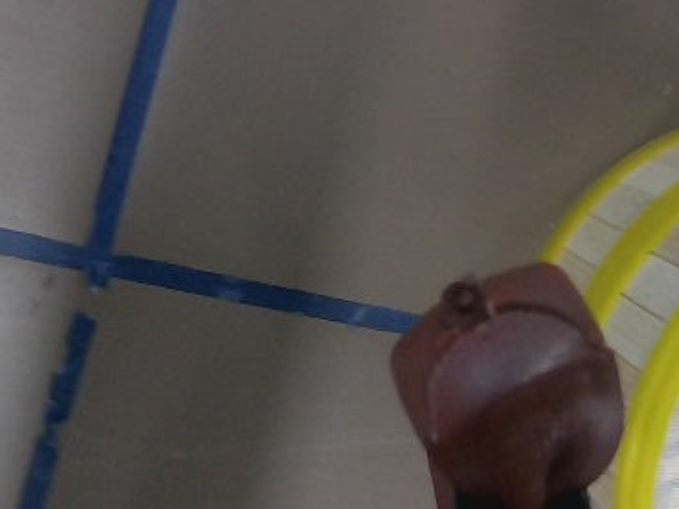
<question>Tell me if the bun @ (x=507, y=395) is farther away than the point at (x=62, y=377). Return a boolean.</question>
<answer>false</answer>
